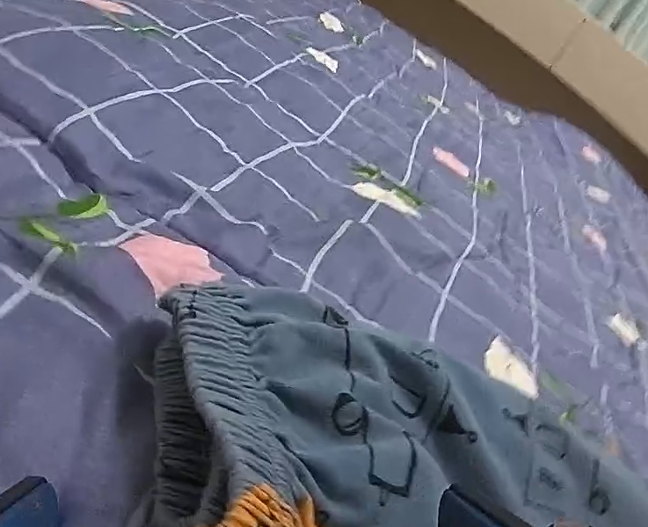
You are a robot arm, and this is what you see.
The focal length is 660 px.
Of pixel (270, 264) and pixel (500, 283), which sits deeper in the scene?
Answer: Pixel (500, 283)
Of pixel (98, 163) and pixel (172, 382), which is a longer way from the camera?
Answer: Pixel (98, 163)
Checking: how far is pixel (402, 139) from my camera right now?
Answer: About 0.582 m
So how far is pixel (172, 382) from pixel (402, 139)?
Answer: About 0.451 m
